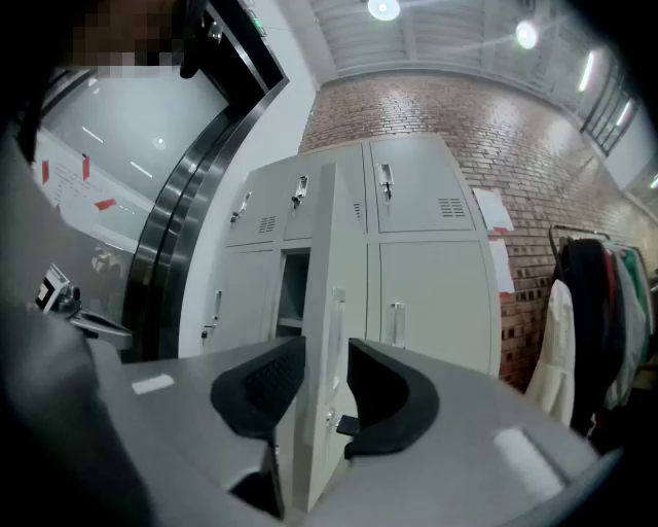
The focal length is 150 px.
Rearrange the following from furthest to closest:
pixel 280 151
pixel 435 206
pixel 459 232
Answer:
pixel 280 151 → pixel 435 206 → pixel 459 232

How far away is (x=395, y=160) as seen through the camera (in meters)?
0.453

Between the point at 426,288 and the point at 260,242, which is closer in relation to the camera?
the point at 426,288

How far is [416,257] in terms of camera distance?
1.120 ft

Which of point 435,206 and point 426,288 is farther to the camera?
point 435,206

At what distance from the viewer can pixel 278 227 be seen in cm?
49.9

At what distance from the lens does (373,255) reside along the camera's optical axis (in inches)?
14.77

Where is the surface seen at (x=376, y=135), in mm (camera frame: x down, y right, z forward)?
(-1094, 406, 1095)

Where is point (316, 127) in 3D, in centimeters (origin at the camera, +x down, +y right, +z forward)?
(-147.4, -14.9, 138.2)

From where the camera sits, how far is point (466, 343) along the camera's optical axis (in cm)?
24.8

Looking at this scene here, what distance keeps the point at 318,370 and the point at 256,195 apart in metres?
0.695

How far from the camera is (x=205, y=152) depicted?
21.00 inches

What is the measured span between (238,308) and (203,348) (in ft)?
0.834

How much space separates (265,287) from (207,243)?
13.75 inches

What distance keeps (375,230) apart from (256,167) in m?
0.812

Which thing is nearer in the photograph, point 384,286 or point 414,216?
point 384,286

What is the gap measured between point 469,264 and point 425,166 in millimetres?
339

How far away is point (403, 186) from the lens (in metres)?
0.412

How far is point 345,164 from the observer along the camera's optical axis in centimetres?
50.6

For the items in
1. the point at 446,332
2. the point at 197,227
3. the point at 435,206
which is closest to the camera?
the point at 446,332

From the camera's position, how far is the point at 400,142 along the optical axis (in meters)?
0.475

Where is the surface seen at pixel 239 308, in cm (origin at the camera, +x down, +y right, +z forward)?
(14.9, -29.1, 44.7)

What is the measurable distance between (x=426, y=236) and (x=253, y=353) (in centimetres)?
41.2
